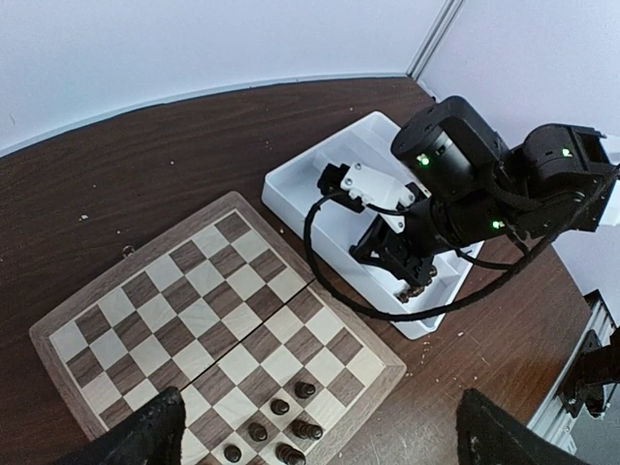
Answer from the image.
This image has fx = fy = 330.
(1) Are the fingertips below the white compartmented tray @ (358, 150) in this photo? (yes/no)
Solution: Yes.
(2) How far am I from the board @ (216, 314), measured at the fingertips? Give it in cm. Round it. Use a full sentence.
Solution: The Euclidean distance from the gripper fingertips to the board @ (216, 314) is 23cm.
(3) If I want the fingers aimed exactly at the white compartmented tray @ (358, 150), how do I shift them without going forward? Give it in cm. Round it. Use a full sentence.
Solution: The in-plane displacement between the gripper axis and the white compartmented tray @ (358, 150) amounts to 6cm right and 1cm up.
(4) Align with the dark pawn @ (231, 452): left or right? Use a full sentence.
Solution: Relative to my fingers, the dark pawn @ (231, 452) is on my left.
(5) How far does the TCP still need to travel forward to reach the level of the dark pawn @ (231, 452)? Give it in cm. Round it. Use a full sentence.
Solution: The along-axis distance from the fingertips to the dark pawn @ (231, 452) works out to 8cm.
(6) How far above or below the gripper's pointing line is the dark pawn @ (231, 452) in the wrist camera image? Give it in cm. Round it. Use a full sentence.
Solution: In the eye-in-hand camera, the up/down gap between the gripper's aim and the dark pawn @ (231, 452) is 18cm down.
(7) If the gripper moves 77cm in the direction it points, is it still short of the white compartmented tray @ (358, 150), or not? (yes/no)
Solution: No.
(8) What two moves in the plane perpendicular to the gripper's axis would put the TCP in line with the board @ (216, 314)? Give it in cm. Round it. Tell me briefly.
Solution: The gripper should go 10cm left and 10cm down.
